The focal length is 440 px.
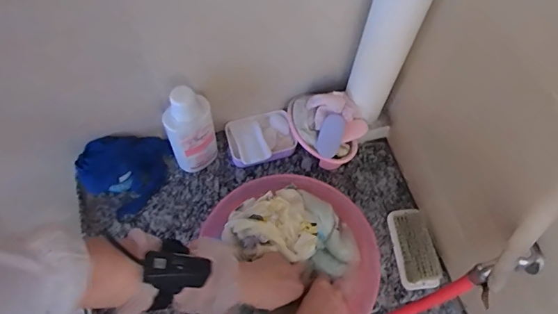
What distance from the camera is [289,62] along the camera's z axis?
0.771 meters

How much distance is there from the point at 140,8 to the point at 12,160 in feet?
1.102

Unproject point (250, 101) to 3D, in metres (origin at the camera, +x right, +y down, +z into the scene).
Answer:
(-0.052, -0.103, 0.808)

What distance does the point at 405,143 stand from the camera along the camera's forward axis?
0.803 meters

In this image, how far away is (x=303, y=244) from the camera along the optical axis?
2.185 ft

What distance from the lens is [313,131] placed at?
0.785 meters

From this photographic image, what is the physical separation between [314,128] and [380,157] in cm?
17.0

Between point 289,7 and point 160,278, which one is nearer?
point 160,278

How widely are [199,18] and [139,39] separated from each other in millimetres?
92

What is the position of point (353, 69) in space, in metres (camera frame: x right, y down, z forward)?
(0.128, -0.150, 0.742)

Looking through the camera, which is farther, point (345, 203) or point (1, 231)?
point (345, 203)

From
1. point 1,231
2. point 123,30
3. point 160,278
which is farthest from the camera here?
point 123,30

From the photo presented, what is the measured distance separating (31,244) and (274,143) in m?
0.519

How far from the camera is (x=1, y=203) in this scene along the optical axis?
737mm

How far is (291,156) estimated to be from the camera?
0.852 metres

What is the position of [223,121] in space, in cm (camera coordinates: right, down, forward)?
(-10.5, -6.7, 82.5)

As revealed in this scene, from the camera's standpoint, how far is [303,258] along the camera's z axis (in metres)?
0.669

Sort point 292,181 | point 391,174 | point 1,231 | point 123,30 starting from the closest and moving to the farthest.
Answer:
point 1,231
point 123,30
point 292,181
point 391,174

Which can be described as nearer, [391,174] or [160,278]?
[160,278]

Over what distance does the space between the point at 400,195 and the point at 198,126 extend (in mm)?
404

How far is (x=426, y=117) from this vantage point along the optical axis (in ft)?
2.364

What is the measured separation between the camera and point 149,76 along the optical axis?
2.214 ft

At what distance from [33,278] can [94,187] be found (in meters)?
0.380
